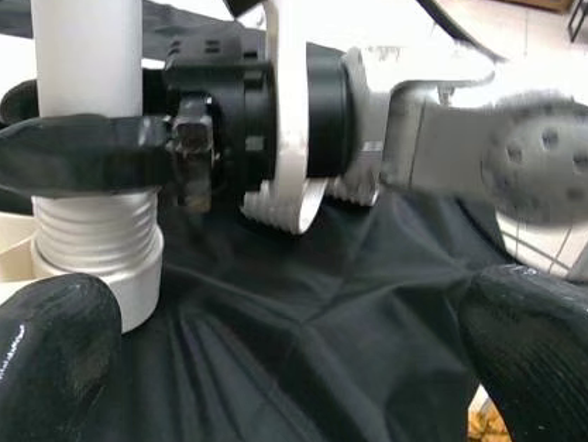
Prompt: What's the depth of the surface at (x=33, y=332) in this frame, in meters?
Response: 0.069 m.

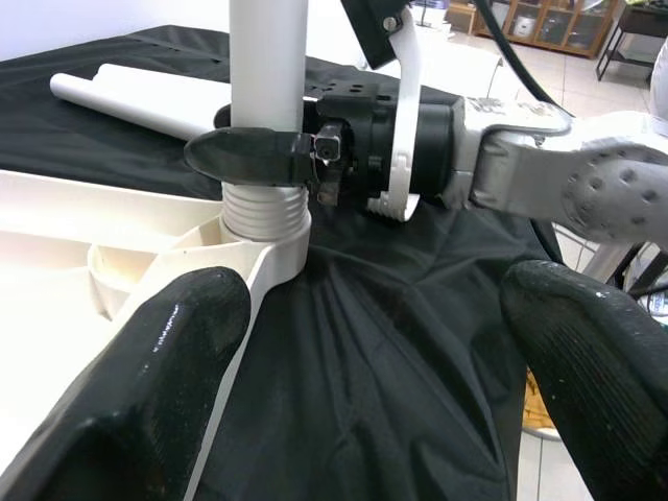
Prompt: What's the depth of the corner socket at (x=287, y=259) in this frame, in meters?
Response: 0.257 m.

